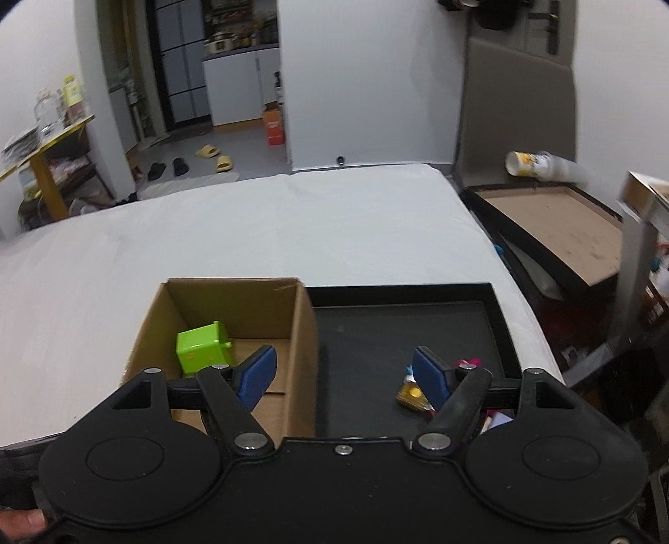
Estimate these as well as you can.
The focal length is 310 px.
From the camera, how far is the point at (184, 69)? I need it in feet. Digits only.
7.6

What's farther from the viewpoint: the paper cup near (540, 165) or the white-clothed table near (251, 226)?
paper cup

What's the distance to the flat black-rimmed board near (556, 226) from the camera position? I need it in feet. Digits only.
1.8

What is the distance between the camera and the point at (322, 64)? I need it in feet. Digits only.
4.0

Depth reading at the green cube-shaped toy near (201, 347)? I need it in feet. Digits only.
0.9

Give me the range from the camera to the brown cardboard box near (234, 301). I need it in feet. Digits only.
1.0

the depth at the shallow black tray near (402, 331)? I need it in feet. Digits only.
1.2

